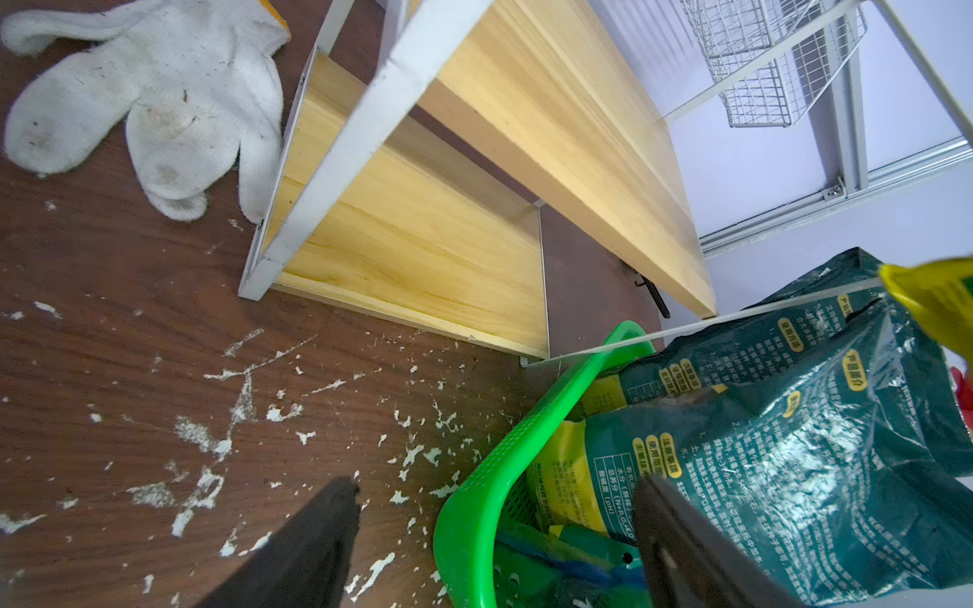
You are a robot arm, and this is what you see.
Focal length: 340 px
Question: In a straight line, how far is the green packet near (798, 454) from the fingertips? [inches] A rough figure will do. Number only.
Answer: 10

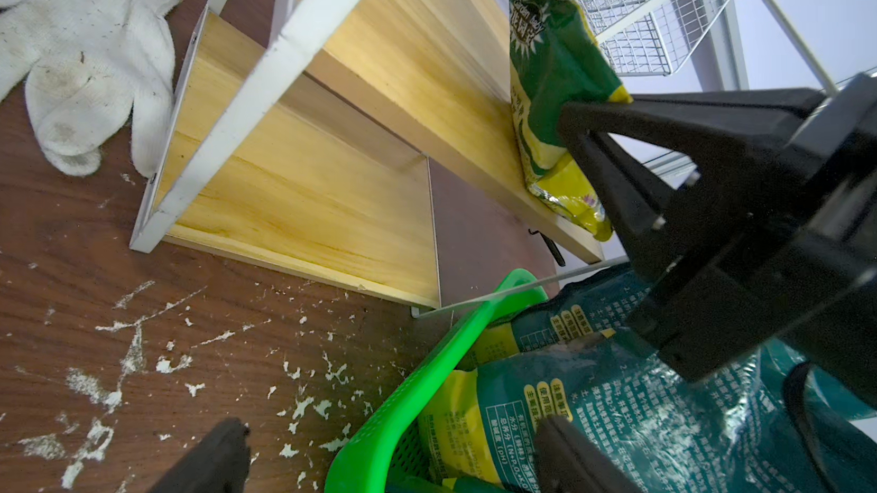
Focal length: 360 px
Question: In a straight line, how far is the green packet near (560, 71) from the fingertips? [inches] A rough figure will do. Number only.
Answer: 6

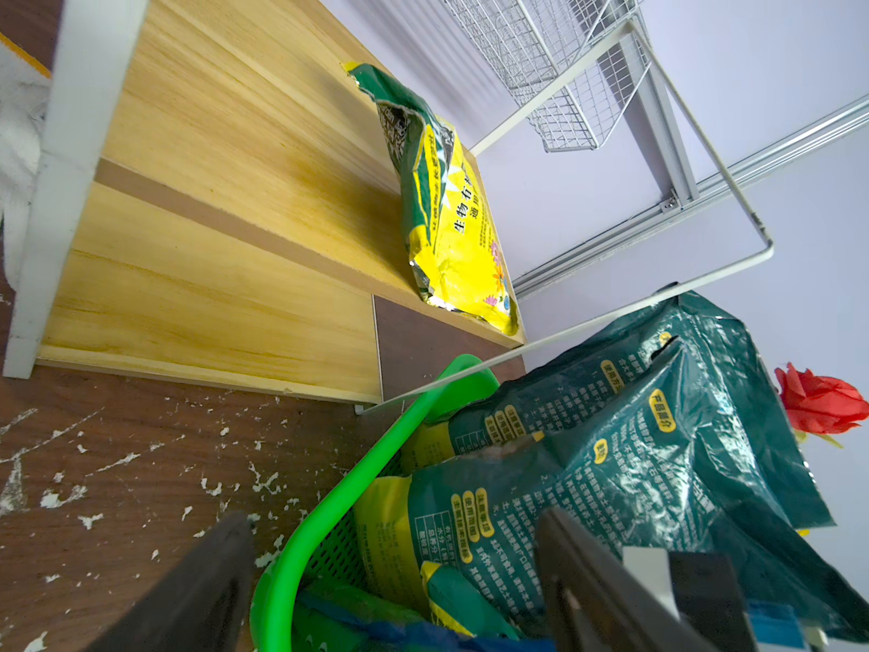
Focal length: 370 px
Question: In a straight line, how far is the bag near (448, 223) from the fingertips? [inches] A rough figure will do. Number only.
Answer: 6

